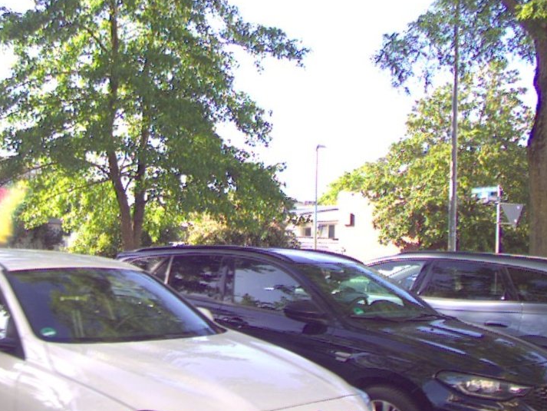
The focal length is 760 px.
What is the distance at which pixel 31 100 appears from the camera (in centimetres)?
1802

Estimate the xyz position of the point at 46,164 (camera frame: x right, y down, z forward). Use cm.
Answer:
(-521, -94, 1704)

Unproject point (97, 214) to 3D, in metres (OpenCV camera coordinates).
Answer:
(-5.02, 0.23, 21.33)

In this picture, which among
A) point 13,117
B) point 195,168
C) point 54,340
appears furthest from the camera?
point 13,117

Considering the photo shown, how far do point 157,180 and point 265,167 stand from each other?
2.56m

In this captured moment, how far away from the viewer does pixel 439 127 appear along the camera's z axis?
39337mm

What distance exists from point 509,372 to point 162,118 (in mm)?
10627

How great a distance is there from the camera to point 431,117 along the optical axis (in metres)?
38.9

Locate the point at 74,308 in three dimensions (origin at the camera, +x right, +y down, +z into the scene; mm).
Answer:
(-1370, 680, 5116)

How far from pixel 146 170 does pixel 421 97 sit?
874 inches

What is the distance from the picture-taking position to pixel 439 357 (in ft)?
17.4

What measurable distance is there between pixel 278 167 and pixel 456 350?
1250 cm

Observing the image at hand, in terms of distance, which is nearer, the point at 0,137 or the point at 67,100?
the point at 0,137

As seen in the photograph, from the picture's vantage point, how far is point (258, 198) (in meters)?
18.5

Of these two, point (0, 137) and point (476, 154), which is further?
point (476, 154)

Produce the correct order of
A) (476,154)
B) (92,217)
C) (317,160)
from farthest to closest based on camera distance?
(476,154) → (317,160) → (92,217)

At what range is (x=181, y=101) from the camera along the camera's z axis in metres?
16.6

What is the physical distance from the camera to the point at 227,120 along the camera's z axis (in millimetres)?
20844

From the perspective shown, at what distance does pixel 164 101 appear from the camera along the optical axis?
52.9ft

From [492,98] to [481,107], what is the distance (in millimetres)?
2046

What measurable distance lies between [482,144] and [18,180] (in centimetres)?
2608

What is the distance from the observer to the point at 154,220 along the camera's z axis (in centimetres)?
2300

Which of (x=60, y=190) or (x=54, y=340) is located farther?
(x=60, y=190)
